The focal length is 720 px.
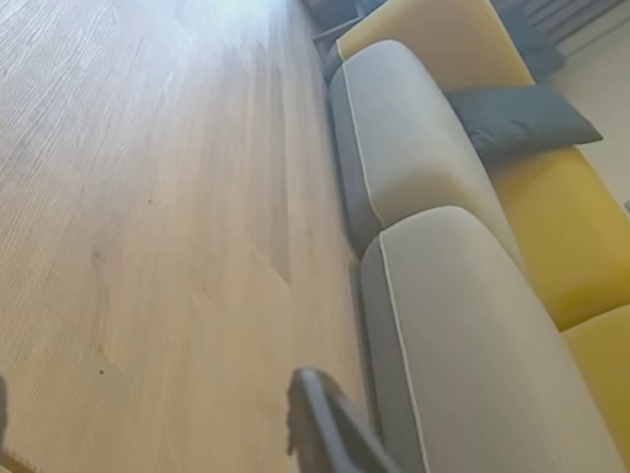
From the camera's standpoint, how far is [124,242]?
3.424ft

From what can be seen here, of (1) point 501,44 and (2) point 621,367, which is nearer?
(2) point 621,367

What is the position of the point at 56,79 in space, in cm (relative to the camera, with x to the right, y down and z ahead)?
(-42.3, -26.1, 112.7)

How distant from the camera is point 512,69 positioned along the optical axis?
3184 mm

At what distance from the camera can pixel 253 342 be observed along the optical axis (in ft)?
4.081

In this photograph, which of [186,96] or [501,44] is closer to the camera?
[186,96]

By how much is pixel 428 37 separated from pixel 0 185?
8.305ft

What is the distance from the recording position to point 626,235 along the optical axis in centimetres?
239.6

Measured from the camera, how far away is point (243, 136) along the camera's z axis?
1807 mm

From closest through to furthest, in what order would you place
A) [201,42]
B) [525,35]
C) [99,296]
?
1. [99,296]
2. [201,42]
3. [525,35]

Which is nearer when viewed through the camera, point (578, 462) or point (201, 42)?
point (578, 462)

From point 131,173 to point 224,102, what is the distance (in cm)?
68.5

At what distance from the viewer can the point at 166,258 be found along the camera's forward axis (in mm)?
1129

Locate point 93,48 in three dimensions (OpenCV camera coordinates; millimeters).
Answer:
(-415, -355, 1310)

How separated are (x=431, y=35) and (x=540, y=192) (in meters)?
0.852

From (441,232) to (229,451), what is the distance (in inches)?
40.03

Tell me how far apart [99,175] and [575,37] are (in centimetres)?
360.8

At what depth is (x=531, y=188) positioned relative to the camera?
2743 mm

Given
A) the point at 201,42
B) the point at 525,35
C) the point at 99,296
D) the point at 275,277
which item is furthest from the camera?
the point at 525,35

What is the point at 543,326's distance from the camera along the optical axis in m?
1.778

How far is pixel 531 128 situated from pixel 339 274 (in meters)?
1.312

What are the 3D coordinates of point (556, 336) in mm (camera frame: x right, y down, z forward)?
(571, 248, 1854)

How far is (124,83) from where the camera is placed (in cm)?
134.4
